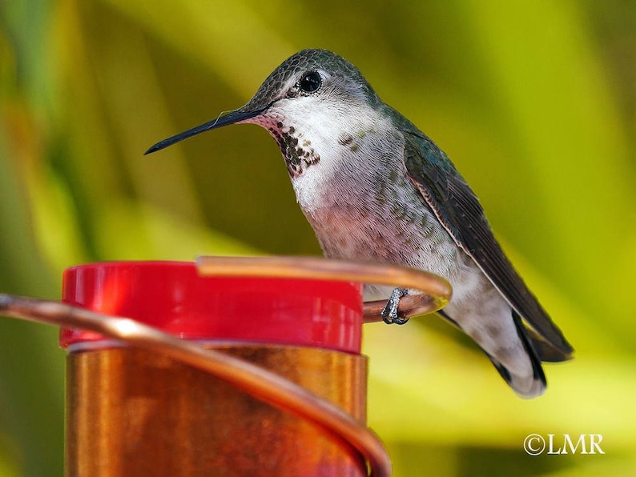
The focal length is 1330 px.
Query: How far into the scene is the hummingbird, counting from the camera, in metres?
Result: Approx. 0.201 m.
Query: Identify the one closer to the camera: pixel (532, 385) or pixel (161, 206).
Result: Pixel (532, 385).
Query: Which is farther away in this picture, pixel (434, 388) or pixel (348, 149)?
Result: Pixel (434, 388).
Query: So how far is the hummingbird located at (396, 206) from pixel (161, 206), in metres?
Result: Approx. 0.102 m.
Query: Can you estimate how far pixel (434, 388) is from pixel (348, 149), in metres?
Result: Approx. 0.074 m.
